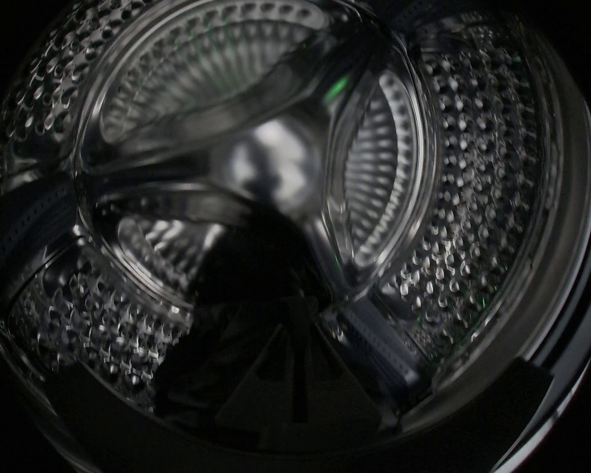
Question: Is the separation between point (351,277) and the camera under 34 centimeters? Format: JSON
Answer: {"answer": true}

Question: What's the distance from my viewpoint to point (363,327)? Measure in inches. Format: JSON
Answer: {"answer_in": 7.9}

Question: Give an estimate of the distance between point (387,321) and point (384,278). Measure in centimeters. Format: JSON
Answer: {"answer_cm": 7.8}

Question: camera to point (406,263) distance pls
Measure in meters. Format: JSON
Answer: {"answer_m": 0.235}

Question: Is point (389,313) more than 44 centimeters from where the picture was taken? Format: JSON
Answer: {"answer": false}

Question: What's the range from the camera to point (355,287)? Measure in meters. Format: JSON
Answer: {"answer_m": 0.255}

